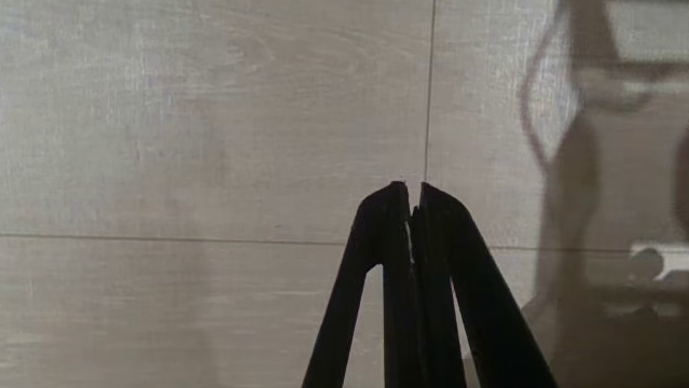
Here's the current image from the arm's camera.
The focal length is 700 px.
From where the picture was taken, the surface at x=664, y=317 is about twenty-two inches away.
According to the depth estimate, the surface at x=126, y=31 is twenty inches from the camera.
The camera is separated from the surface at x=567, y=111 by twenty inches.
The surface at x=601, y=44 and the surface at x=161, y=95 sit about thirteen inches from each other.
